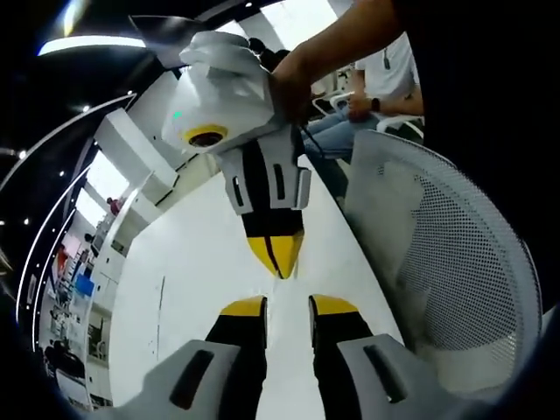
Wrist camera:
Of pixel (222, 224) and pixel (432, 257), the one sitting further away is pixel (222, 224).
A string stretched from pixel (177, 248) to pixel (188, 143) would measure 0.60 meters.
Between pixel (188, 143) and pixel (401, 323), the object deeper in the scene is pixel (401, 323).
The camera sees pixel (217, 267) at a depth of 0.42 meters.
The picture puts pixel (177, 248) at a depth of 0.57 meters.
